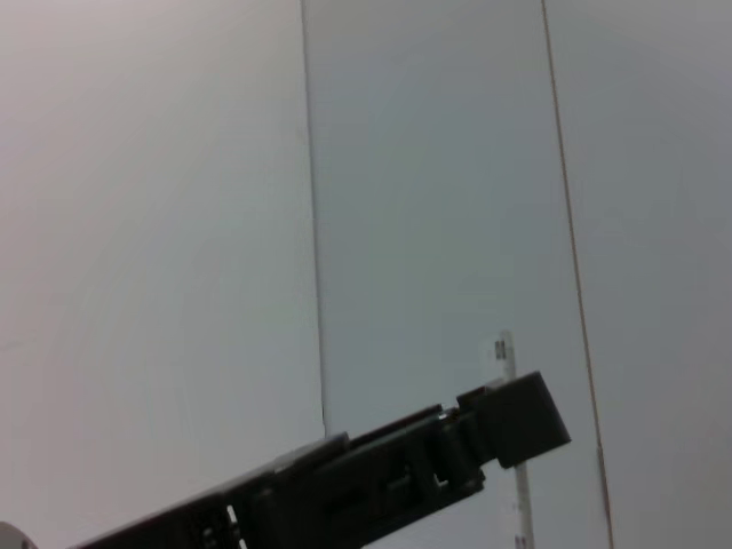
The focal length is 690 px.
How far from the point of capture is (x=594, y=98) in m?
0.529

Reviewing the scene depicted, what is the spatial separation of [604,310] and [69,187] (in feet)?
1.758

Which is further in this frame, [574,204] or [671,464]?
[574,204]

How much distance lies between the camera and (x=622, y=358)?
1.641 feet

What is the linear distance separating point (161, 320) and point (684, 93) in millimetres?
546

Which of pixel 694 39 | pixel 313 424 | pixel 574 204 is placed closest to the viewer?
pixel 694 39

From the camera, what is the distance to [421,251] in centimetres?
70.0

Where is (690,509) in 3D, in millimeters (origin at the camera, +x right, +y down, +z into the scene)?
(205, 152, 454)

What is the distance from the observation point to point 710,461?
0.444 metres

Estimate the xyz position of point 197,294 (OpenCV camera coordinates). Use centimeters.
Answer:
(-19.7, 2.1, 77.6)

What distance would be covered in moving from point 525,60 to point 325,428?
0.487 m

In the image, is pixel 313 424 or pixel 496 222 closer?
pixel 496 222

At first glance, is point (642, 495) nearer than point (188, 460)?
Yes

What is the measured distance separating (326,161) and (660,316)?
495 millimetres

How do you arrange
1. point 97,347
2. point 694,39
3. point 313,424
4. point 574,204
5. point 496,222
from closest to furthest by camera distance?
1. point 694,39
2. point 574,204
3. point 496,222
4. point 97,347
5. point 313,424

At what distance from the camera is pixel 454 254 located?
2.157ft

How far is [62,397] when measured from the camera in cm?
67.8

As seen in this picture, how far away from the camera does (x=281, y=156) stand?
2.853 feet

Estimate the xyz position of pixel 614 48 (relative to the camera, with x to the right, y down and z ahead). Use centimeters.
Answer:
(17.8, -16.8, 51.5)

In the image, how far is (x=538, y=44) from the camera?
0.578m

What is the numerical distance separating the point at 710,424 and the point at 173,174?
1.942 feet

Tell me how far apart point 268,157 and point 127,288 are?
0.241 meters

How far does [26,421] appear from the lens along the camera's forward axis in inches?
25.82
